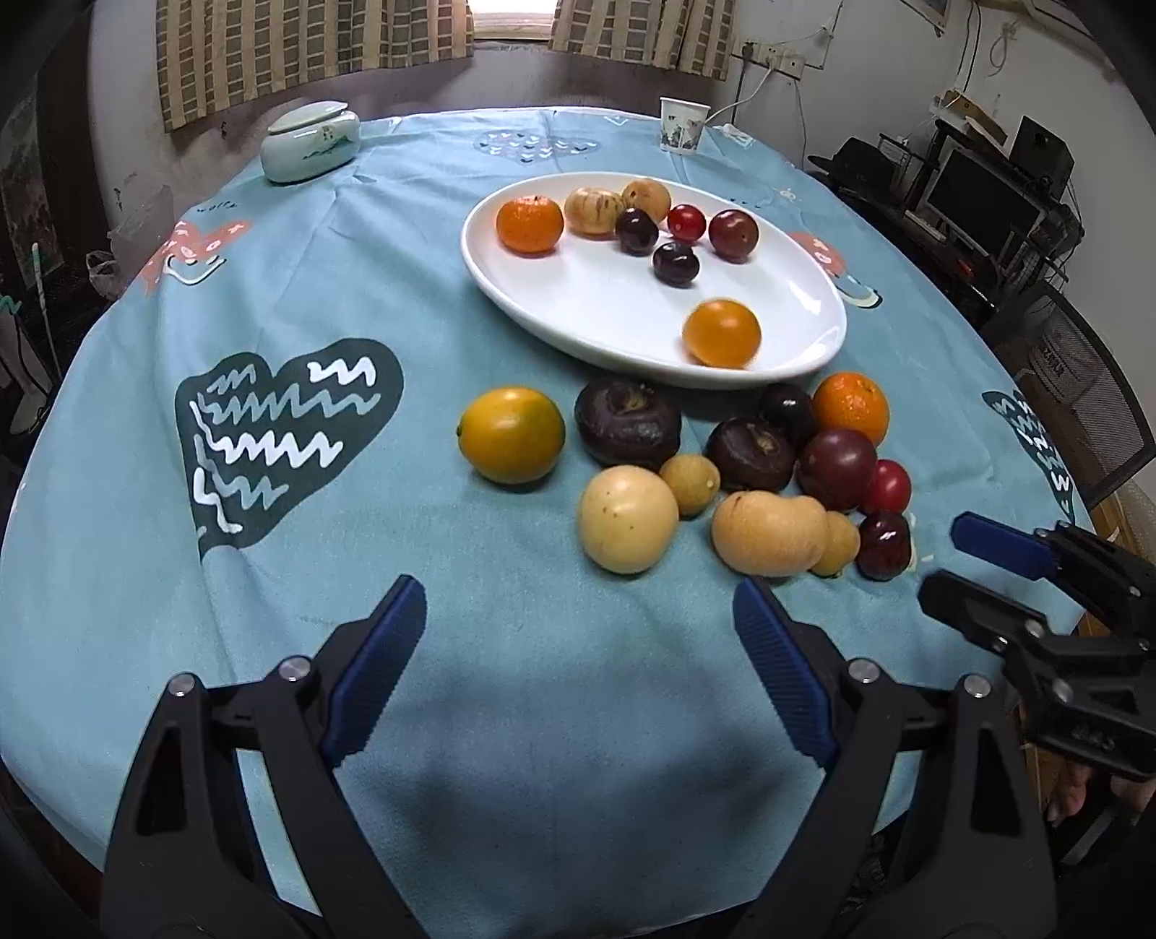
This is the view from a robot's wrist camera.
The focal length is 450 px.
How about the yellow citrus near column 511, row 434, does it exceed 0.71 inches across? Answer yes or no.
yes

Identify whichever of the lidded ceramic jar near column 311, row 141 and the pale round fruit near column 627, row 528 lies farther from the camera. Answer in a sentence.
The lidded ceramic jar is more distant.

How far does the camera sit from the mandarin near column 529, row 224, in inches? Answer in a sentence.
That's 10.1 inches.

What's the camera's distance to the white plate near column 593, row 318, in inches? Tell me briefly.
9.6 inches from the camera.

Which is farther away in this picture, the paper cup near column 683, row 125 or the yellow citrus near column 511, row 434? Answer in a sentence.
It would be the paper cup.

